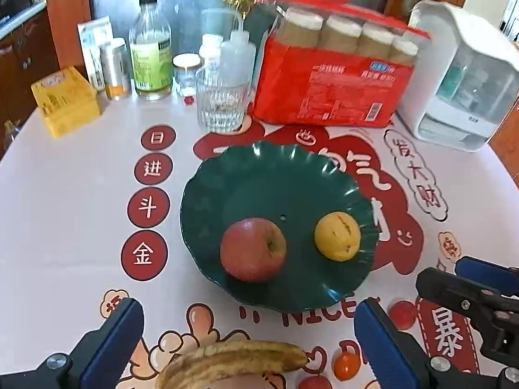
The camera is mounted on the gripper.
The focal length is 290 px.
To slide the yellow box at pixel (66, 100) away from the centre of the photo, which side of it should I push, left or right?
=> Right
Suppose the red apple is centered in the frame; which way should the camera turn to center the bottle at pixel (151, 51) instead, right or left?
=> Left
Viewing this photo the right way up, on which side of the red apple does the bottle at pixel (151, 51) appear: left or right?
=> Left
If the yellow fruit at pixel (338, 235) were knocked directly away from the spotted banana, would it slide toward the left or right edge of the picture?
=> Right
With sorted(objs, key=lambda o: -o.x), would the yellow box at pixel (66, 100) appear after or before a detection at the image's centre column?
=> After
